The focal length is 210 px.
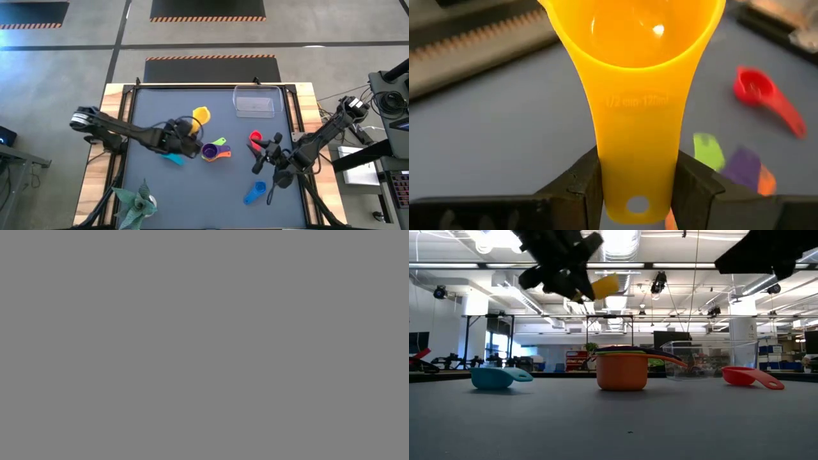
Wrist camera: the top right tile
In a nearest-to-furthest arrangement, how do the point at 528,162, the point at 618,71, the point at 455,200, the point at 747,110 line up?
the point at 455,200
the point at 618,71
the point at 528,162
the point at 747,110

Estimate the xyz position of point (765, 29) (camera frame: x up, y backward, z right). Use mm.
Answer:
(212, -497, 364)

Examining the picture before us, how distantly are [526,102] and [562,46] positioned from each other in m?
0.159

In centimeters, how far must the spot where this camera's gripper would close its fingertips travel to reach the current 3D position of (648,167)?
2.7

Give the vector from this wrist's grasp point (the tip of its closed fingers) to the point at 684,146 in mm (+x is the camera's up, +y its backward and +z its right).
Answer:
(-26, -207, 96)

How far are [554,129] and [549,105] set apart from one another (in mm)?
49

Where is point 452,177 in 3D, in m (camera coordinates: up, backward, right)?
(-0.079, -0.266, -0.212)

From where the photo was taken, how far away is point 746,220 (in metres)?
0.046

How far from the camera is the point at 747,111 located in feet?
1.207

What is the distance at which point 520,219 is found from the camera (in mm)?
36

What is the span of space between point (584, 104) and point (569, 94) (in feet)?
0.117

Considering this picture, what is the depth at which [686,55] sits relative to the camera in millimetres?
64

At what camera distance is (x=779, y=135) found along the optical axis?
0.342 meters

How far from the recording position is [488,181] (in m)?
0.266

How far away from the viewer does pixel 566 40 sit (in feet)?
0.217

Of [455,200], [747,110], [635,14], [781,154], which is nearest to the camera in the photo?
[455,200]

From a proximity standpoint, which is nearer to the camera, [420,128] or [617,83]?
[617,83]

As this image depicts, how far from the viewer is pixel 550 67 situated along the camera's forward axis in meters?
0.397

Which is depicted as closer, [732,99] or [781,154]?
[781,154]

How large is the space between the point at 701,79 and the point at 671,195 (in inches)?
14.61

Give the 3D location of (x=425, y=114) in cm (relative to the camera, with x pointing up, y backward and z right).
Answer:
(0.3, -32.0, -29.7)

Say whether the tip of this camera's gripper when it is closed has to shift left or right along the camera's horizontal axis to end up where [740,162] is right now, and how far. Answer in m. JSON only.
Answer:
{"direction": "right", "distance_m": 0.138}

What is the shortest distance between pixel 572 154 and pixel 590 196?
0.235 meters

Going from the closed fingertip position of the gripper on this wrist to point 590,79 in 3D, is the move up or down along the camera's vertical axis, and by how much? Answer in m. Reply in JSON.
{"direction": "up", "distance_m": 0.032}

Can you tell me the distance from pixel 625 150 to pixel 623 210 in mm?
32

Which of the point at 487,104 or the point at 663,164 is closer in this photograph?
the point at 663,164

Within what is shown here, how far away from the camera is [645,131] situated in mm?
76
